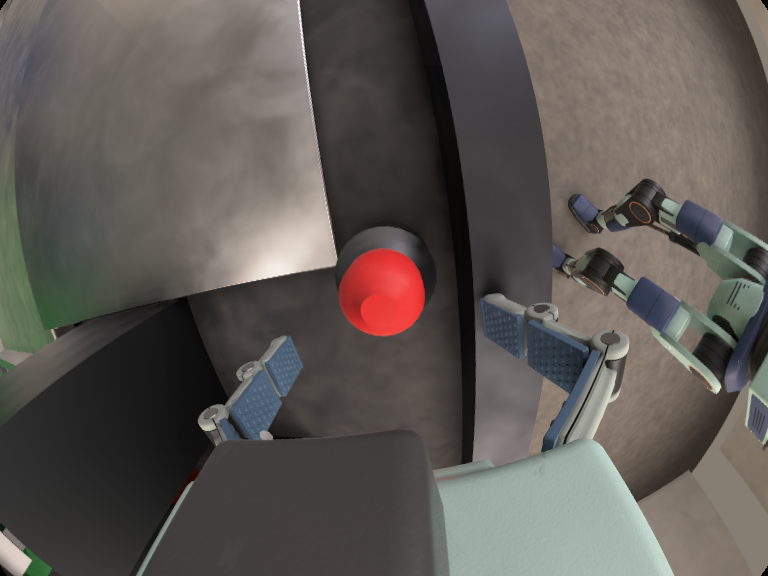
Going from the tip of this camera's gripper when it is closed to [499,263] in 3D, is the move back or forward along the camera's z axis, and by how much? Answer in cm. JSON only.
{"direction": "back", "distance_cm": 2.2}

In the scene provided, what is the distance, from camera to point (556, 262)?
97.8cm

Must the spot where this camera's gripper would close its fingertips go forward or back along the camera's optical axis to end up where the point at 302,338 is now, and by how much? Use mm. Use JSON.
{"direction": "forward", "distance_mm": 69}

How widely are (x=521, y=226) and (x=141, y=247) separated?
295mm

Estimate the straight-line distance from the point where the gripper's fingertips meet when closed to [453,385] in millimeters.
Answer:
112

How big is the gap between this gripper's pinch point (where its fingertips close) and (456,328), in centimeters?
7.7

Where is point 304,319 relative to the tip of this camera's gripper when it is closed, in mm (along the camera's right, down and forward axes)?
(-75, 1, 63)

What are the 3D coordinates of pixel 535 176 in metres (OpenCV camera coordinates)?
(0.082, -0.060, 0.131)

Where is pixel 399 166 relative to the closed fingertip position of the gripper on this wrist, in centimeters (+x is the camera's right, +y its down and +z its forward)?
(0.3, -11.2, 2.0)

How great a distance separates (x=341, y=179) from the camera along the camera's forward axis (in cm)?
19.6

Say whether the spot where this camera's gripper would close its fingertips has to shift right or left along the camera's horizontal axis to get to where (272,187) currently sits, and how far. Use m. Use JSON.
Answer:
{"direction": "left", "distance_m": 0.089}

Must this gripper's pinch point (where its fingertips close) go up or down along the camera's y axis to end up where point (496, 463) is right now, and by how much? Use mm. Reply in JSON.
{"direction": "down", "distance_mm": 125}

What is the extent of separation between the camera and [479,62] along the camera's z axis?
11.3cm

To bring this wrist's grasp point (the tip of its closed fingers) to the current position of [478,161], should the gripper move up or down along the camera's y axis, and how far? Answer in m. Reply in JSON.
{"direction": "up", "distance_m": 0.091}

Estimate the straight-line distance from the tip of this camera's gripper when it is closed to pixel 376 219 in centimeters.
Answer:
8.4

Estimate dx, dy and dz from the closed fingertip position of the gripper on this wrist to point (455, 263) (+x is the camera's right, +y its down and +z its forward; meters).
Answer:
(0.045, -0.044, 0.037)

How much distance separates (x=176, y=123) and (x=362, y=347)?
25.0 centimetres

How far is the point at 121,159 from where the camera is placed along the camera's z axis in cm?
16.2

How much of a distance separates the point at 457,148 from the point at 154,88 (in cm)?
26.0

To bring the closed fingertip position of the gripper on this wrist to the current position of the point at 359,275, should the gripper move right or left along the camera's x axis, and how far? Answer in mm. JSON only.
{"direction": "left", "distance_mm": 20}
